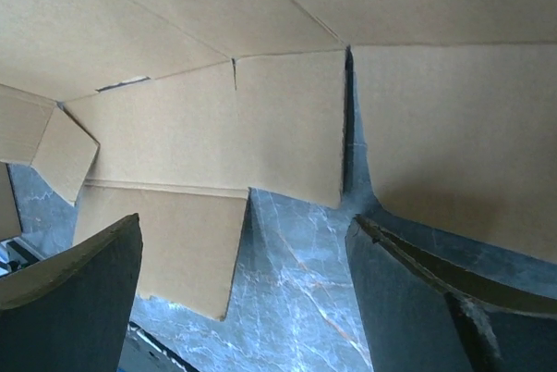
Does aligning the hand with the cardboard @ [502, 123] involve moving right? Yes
